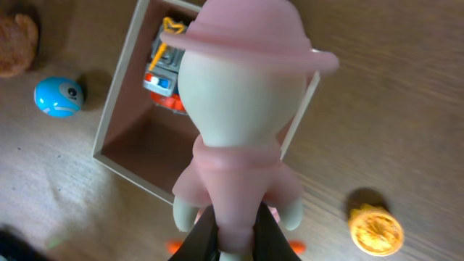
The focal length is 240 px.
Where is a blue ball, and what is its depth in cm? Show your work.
Pixel: (59, 95)
Opposite edges: (59, 77), (59, 117)
Size in pixels = 117 - 77 = 40 px
True size ~ 5.6 cm
Depth = focal length * true size / size in pixels = 240 * 5.6 / 40 = 33.6 cm
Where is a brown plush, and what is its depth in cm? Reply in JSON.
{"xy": [18, 27], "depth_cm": 34.8}
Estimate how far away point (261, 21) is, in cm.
7.3
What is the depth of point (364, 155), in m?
0.278
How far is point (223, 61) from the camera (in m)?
0.071
